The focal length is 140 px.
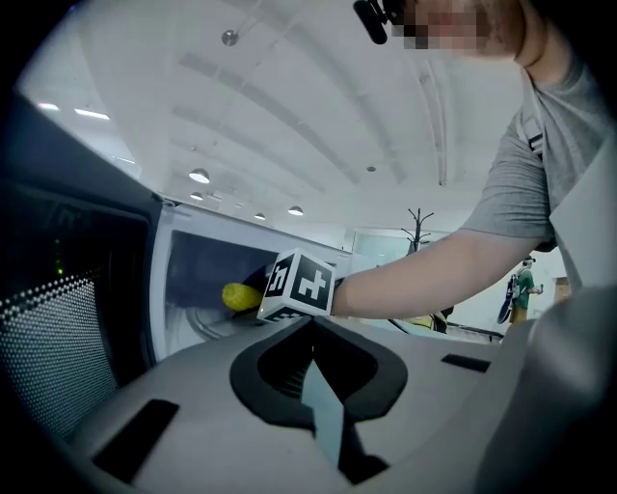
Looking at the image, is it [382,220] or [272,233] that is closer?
[272,233]

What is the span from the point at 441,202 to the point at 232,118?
556.1cm

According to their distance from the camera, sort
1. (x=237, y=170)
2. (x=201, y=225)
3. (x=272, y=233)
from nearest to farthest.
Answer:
1. (x=201, y=225)
2. (x=272, y=233)
3. (x=237, y=170)

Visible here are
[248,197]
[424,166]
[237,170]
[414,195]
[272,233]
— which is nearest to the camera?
[272,233]

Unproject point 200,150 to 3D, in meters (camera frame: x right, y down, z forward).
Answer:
(-3.282, -2.824, 3.255)

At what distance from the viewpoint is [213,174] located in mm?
4374

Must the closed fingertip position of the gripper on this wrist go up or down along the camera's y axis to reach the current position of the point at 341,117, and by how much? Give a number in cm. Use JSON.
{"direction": "up", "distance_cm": 256.5}

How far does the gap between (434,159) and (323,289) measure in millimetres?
3936

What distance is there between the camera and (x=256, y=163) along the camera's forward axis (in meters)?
4.010

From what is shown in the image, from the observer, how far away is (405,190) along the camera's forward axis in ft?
12.062

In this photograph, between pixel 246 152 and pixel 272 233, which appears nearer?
pixel 272 233

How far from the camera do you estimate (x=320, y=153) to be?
3490mm

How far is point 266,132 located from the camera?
295.5 cm

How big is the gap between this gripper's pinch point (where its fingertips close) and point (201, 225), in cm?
14.4

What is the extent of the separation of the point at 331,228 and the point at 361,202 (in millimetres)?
1422

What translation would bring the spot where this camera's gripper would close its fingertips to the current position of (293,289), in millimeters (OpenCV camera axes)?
(-26, -8, 37)

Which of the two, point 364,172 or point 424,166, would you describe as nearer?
point 424,166

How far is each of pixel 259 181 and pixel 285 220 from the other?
6.924 ft

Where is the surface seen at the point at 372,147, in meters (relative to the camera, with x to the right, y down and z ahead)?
(1.420, -2.260, 2.811)

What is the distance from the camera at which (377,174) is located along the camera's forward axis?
12.205 ft

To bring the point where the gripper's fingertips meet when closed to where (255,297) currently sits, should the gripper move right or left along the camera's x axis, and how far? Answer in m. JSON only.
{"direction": "left", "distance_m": 0.107}

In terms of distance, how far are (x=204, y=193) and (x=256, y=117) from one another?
13.318ft

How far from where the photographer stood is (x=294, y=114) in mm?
2431

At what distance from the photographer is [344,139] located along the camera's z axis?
285.4 centimetres

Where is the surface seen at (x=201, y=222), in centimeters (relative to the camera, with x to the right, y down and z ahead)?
(-11.3, -2.4, 13.0)

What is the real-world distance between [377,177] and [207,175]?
447.8 cm

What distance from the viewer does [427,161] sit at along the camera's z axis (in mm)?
2526
